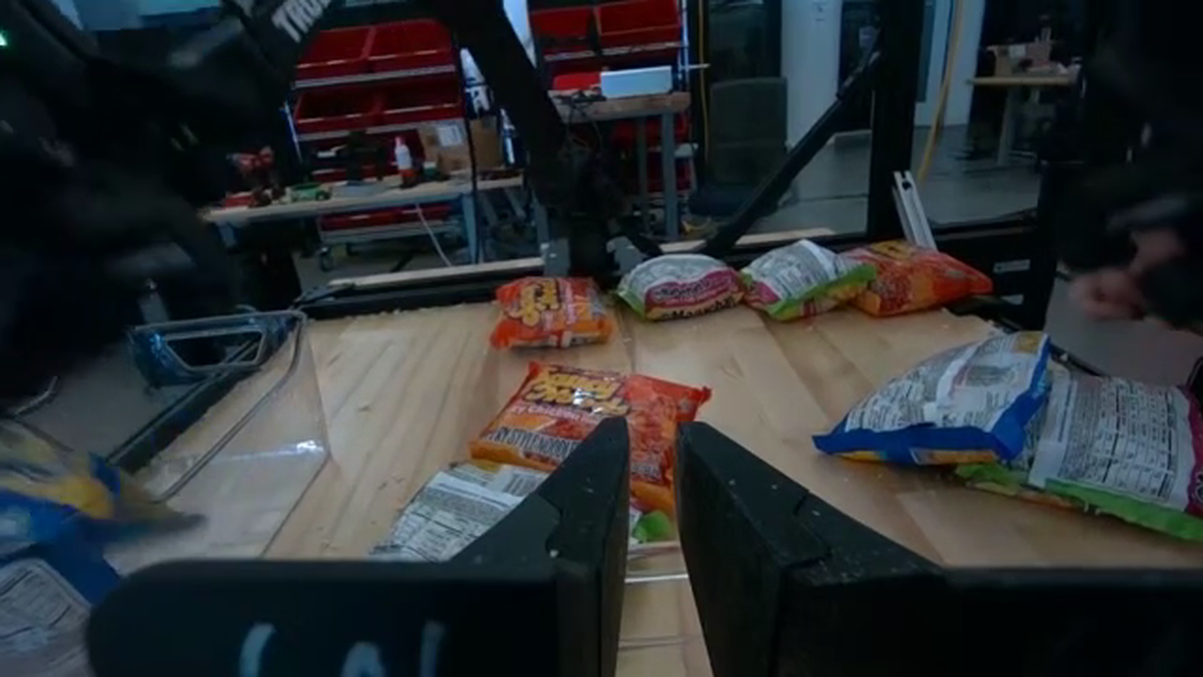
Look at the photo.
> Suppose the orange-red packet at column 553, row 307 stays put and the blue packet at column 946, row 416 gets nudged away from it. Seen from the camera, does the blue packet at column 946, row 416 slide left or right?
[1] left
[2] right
2
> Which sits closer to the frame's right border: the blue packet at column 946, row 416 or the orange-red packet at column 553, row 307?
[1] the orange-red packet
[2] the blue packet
2
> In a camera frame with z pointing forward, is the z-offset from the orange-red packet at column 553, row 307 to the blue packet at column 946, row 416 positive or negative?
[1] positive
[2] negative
2
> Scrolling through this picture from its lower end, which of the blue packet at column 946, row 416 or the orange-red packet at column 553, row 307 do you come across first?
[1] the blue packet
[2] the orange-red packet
1
